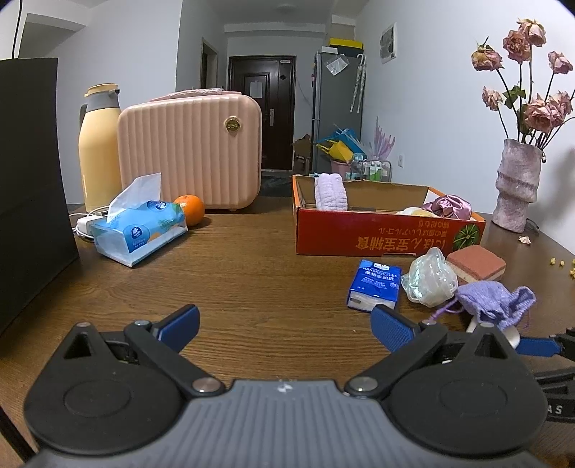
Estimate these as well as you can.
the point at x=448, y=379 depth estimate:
5 cm.
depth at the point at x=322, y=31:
342 cm.
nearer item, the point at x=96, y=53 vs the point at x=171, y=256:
The point at x=171, y=256.
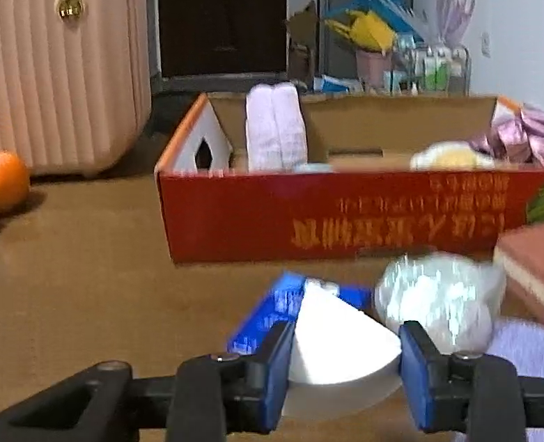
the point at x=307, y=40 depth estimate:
414 cm.
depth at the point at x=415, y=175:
33 cm.
